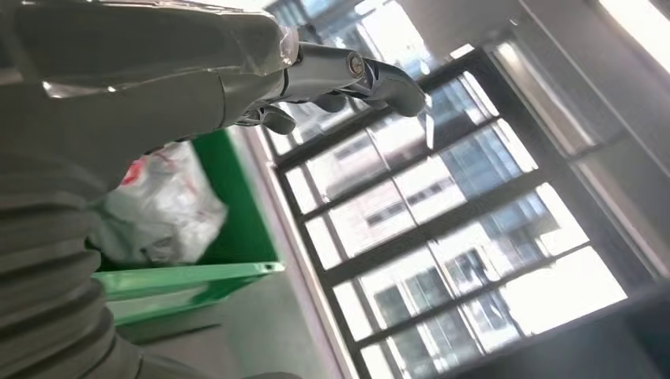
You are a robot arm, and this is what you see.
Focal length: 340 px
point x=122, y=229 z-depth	30.1 cm
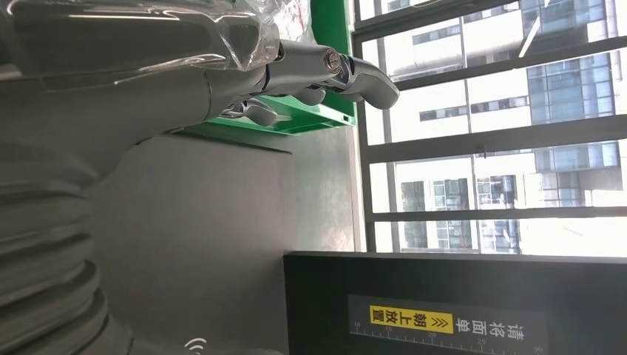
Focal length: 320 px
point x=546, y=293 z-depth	28.2 cm
